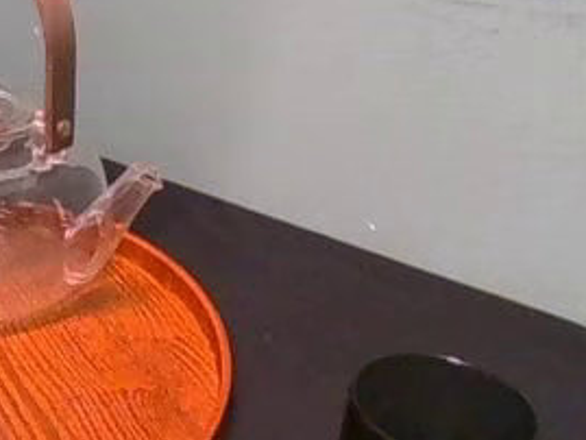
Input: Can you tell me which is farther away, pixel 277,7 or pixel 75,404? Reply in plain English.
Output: Of pixel 277,7 and pixel 75,404, the one sitting further away is pixel 277,7.
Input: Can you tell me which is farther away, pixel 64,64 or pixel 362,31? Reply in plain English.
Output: Of pixel 64,64 and pixel 362,31, the one sitting further away is pixel 362,31.
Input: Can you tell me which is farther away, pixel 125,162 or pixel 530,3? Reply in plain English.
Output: Of pixel 125,162 and pixel 530,3, the one sitting further away is pixel 125,162.
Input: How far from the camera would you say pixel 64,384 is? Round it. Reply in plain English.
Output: The distance from the camera to pixel 64,384 comes out to 15 in.
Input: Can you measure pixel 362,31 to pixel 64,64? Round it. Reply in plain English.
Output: Straight-line distance, pixel 362,31 to pixel 64,64: 8 in.
